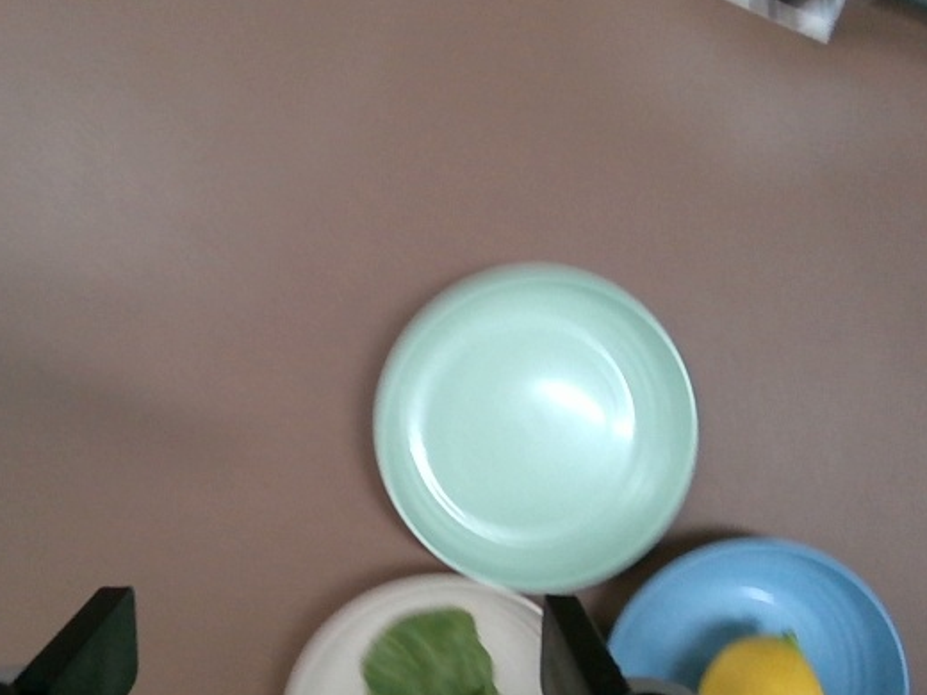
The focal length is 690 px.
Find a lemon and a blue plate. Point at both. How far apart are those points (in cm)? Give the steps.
Lemon: pixel (760, 683), depth: about 40.6 cm
Blue plate: pixel (737, 588), depth: about 44.5 cm
Gap in the image plane: about 4.4 cm
Depth gap = 44.5 - 40.6 = 3.9 cm
Distance = sqrt(gap in the image plane^2 + depth gap^2) = sqrt(4.4^2 + 3.9^2) = 5.9 cm
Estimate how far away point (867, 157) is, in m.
0.449
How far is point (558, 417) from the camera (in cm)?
44.2
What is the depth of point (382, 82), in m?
0.440
